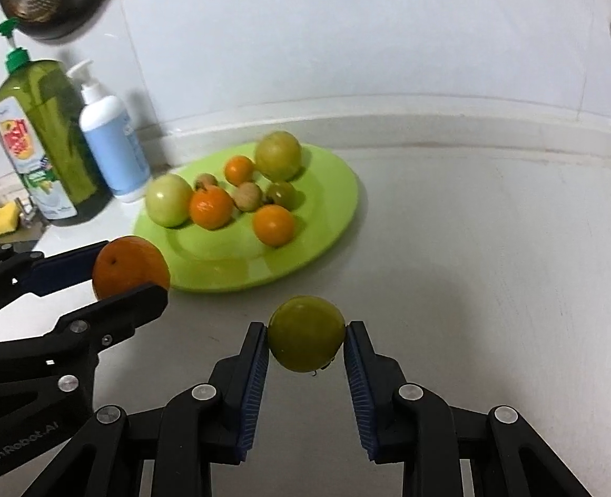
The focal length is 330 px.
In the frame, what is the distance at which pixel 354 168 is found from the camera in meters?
0.34

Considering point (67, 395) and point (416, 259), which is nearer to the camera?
point (67, 395)

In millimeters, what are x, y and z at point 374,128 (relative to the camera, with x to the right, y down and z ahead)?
(82, -141, 359)

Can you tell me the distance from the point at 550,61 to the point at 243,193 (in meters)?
0.41

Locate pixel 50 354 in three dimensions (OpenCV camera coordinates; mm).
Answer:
(-84, 35, 78)

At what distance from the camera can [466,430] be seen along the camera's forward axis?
0.07 m

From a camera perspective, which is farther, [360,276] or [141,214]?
[141,214]

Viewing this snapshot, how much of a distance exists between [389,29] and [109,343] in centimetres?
36.7

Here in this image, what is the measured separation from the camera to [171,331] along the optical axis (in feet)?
0.74

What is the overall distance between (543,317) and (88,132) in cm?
46.7

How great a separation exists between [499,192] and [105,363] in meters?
0.39

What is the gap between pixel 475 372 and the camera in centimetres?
17.2

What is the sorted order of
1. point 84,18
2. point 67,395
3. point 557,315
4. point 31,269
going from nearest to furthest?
point 67,395 → point 31,269 → point 557,315 → point 84,18

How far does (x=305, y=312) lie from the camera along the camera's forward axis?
0.12m

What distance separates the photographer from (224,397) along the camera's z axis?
0.261 feet

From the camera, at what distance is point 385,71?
32.2cm

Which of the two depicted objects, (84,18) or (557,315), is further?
(84,18)

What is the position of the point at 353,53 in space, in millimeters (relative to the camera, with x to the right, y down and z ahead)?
(53, -215, 310)

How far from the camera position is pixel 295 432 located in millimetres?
165

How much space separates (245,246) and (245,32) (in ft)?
0.78

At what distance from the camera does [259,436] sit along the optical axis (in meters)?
0.17

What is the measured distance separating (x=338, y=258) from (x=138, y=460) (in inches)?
8.29

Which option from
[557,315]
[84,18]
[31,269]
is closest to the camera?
[31,269]
